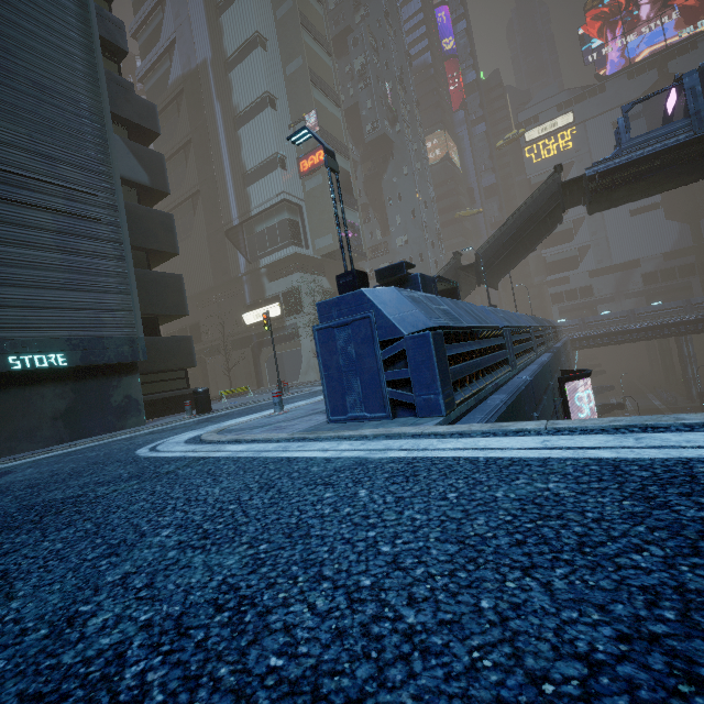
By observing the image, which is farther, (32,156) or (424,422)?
(32,156)

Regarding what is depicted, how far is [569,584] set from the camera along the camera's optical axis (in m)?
1.26

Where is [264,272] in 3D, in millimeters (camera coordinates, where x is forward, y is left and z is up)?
(35219, 8750, 7979)

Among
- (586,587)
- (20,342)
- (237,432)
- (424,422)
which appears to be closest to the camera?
(586,587)

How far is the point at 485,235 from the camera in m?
77.1

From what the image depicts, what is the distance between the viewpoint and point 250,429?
6.75 m

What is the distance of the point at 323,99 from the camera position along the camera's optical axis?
36.8 m

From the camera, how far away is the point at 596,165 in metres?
19.5

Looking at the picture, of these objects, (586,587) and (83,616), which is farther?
(83,616)

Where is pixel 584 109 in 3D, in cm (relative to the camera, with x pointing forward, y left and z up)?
(7250, -4792, 4996)

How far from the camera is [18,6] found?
10586 mm

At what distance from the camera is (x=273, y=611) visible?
1385 millimetres

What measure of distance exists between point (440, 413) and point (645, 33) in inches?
4036

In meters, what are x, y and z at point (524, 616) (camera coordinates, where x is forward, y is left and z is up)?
(1.15, -0.56, -0.86)

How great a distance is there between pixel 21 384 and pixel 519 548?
41.0ft

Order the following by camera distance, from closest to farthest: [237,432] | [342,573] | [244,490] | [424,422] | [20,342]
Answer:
[342,573]
[244,490]
[424,422]
[237,432]
[20,342]

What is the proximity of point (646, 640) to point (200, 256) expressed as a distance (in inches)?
1769

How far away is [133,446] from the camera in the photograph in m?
7.25

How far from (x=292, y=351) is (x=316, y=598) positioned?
33.0 m

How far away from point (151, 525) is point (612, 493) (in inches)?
116

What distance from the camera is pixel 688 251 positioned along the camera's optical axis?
73.6m

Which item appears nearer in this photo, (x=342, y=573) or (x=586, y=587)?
(x=586, y=587)

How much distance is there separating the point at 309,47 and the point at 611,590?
4767 centimetres
